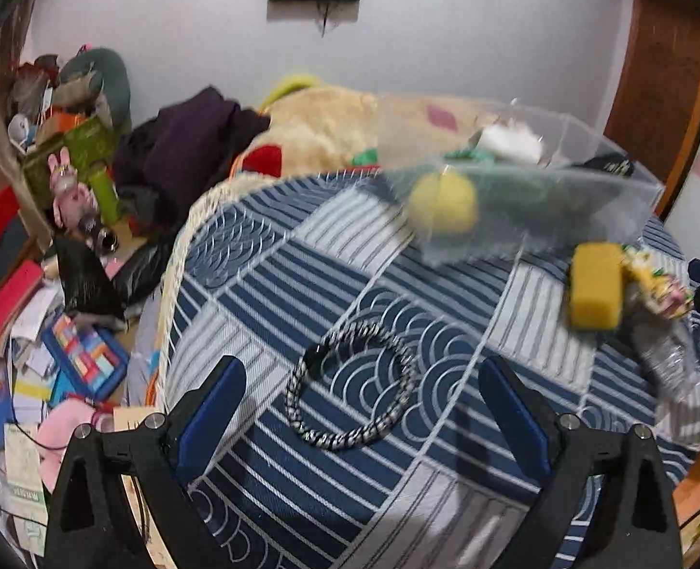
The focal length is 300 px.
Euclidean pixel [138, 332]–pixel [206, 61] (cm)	133
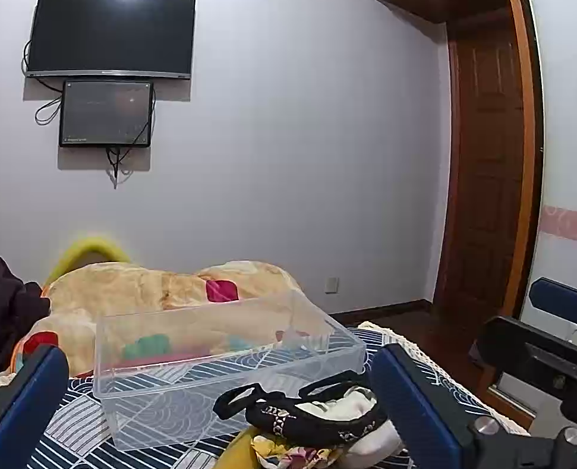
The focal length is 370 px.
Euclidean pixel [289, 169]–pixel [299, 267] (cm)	52
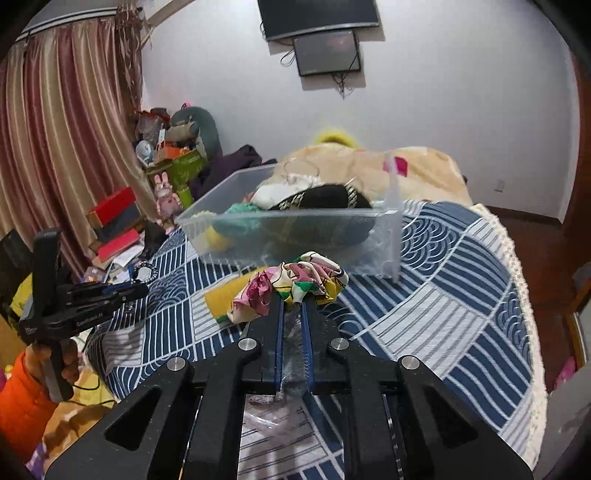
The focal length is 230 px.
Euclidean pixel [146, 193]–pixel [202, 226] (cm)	172
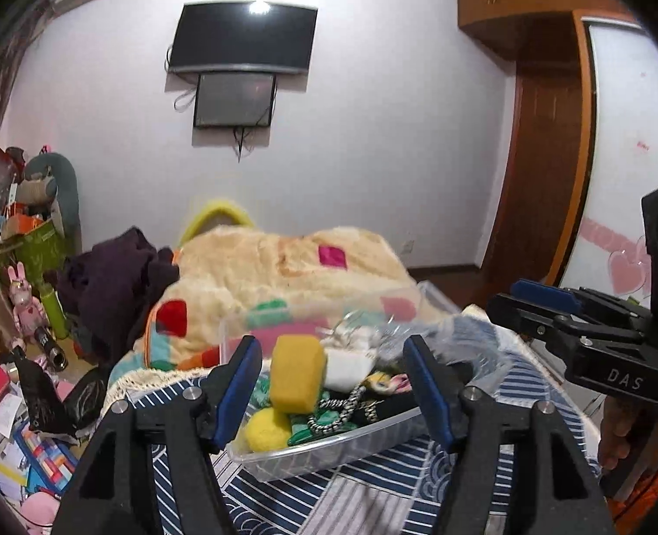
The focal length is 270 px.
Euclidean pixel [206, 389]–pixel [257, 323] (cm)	20
